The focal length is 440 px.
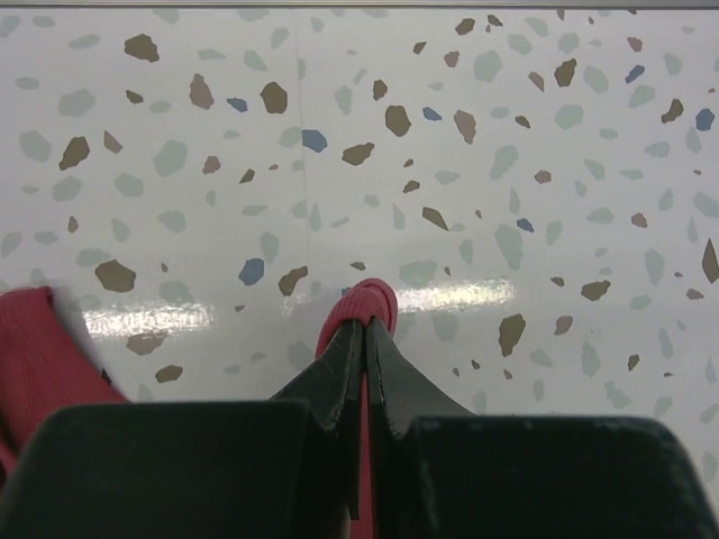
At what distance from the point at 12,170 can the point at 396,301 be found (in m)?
0.215

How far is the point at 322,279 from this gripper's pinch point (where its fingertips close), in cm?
9.8

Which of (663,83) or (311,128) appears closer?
(311,128)

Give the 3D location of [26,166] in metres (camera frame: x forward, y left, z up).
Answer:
(0.231, 0.181, 0.058)

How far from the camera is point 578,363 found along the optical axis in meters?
0.255

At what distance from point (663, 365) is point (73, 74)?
0.375 metres

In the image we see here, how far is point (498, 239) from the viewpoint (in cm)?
25.6

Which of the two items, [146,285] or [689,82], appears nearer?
[146,285]

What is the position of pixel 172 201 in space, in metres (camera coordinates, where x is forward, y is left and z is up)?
(0.238, 0.106, 0.041)

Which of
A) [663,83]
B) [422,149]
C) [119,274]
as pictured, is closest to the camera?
[119,274]

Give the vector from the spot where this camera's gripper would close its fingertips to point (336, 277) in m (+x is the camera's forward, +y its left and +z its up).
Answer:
(0.095, 0.016, 0.017)

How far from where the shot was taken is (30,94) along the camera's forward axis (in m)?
0.235

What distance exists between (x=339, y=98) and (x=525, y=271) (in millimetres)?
146

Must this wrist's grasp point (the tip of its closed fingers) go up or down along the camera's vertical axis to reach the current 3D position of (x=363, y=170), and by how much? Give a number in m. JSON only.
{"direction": "up", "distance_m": 0.078}

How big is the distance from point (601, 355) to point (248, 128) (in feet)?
0.790

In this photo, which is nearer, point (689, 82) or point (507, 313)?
point (507, 313)

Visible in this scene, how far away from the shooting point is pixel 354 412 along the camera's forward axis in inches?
2.88

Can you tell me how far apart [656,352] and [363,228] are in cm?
18.9

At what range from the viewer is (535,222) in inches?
10.21

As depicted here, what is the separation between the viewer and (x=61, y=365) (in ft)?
0.717

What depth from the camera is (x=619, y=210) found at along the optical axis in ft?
0.872

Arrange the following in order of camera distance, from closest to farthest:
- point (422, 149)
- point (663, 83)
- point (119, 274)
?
point (119, 274), point (422, 149), point (663, 83)

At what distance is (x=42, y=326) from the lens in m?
0.217

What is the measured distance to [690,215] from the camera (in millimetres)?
271

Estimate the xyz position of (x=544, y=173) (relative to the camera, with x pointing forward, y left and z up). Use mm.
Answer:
(263, -105, 61)

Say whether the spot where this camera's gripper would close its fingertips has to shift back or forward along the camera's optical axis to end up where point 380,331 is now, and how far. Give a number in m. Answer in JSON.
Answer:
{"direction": "back", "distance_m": 0.022}

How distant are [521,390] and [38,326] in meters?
0.256
